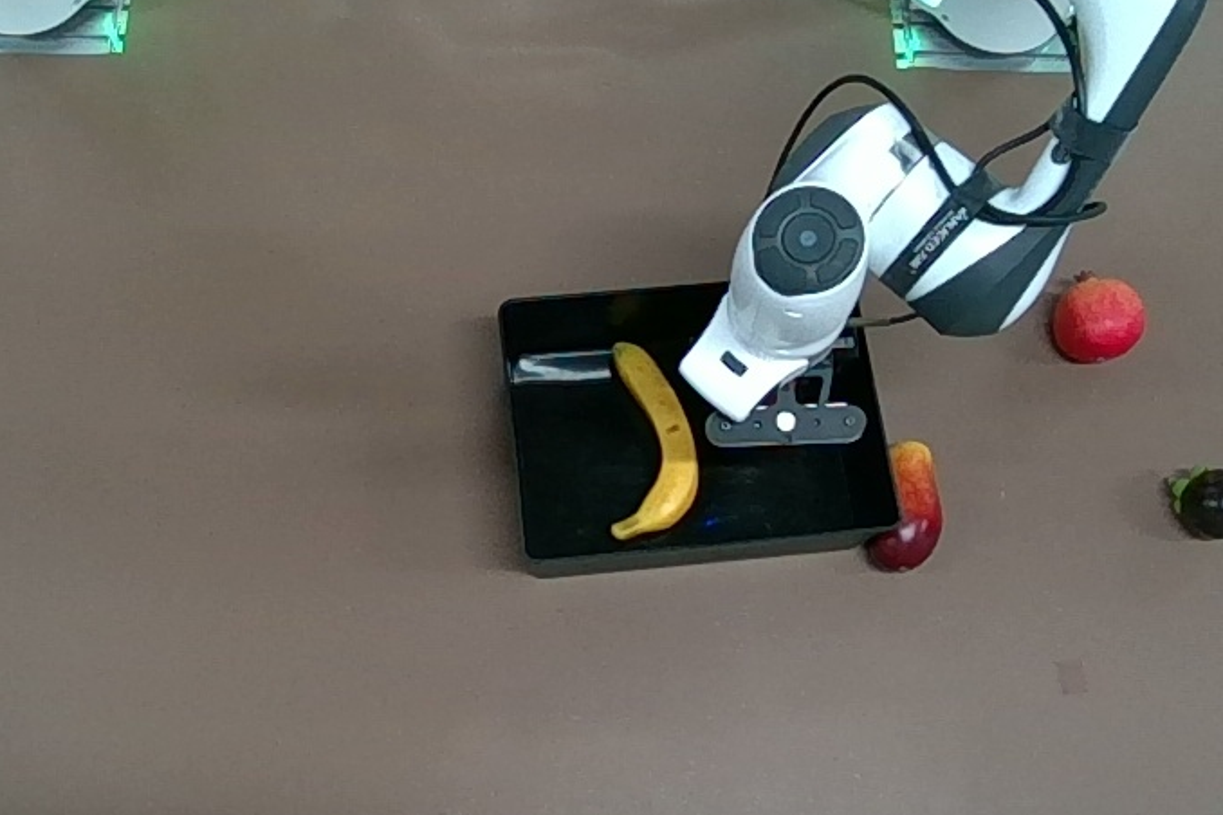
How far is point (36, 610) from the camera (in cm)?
106.5
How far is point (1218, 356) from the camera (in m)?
1.143
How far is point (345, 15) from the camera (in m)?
1.264
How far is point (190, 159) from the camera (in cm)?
121.4
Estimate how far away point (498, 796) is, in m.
1.014
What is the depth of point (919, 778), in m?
1.015
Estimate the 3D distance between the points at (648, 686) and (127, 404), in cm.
55.8
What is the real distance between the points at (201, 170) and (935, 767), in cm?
90.6
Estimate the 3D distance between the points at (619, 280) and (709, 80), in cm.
25.8
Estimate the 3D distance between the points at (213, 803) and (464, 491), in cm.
35.2
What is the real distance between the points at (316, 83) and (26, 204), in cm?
32.3
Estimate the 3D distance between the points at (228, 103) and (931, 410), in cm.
77.9
